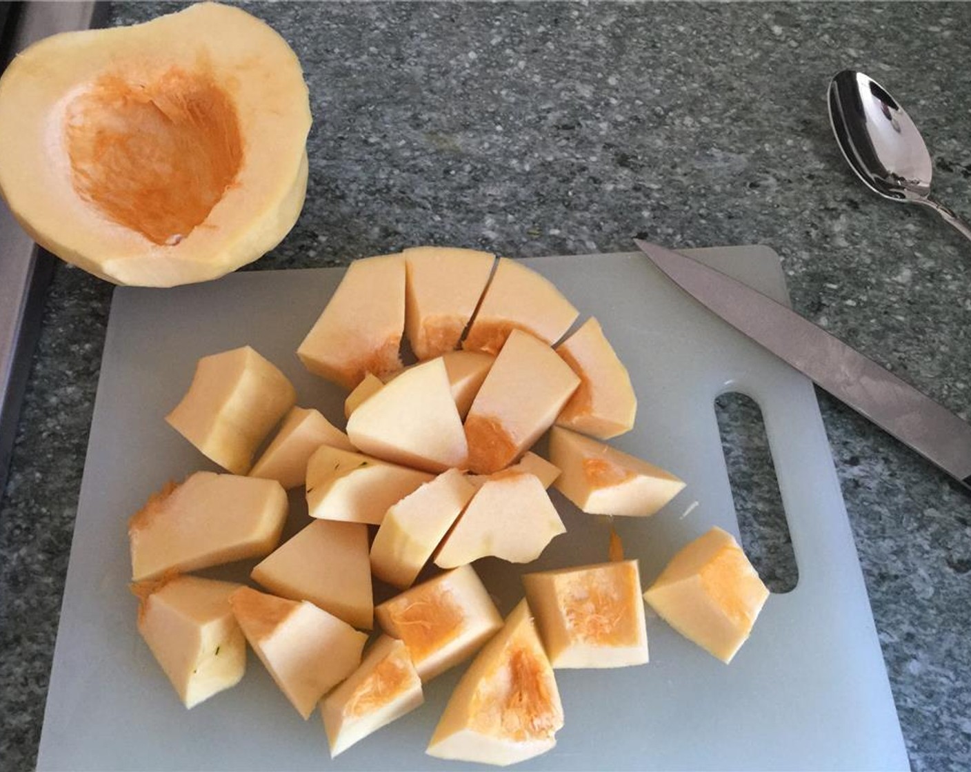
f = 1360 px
In reality, the diced squash cube at pixel (x=502, y=701) is 2 inches wide.
The bigger of the two, the cutting board handle hole at pixel (x=756, y=491) or the pale yellow squash flesh at pixel (x=206, y=524), is the cutting board handle hole.
